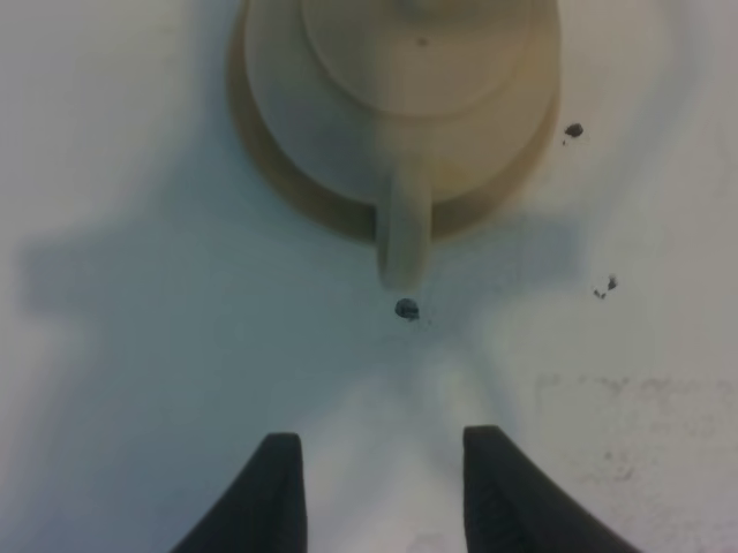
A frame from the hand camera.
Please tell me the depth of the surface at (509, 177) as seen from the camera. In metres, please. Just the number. 0.234
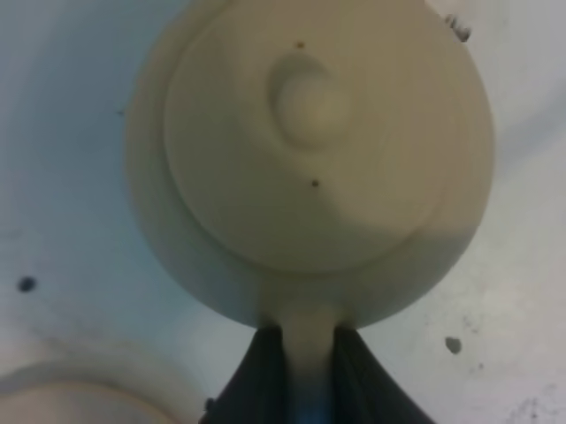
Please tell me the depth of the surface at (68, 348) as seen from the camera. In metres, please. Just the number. 0.199
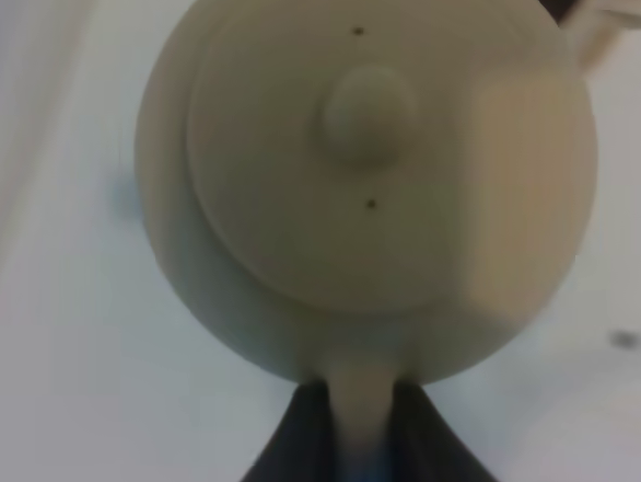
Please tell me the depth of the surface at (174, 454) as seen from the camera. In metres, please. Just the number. 0.312
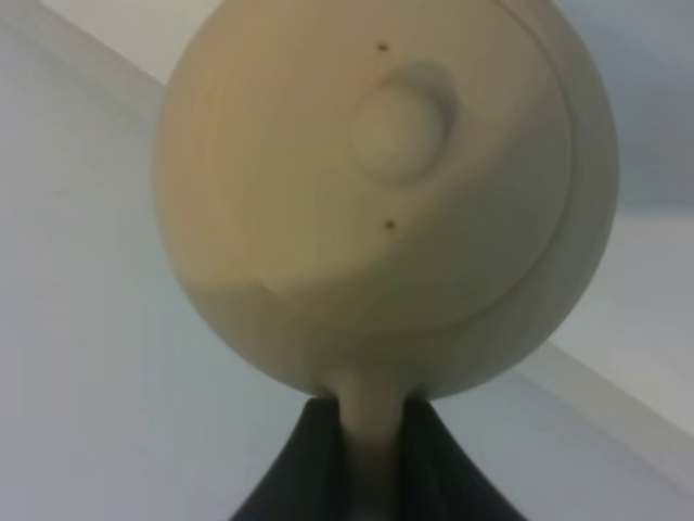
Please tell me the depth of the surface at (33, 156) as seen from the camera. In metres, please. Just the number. 0.386
